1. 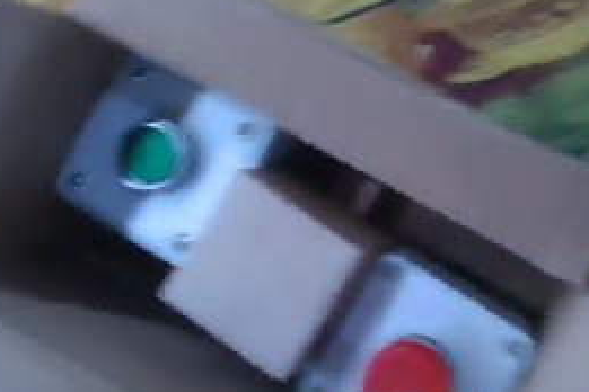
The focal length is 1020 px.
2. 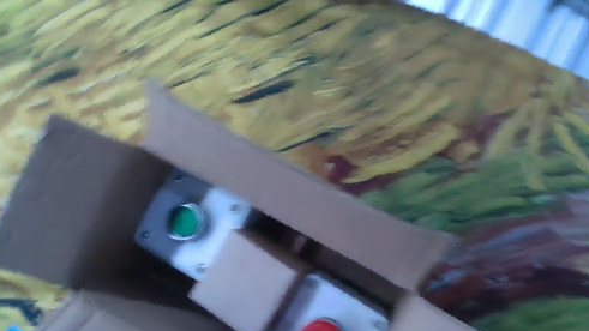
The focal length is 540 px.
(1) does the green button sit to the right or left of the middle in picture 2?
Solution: left
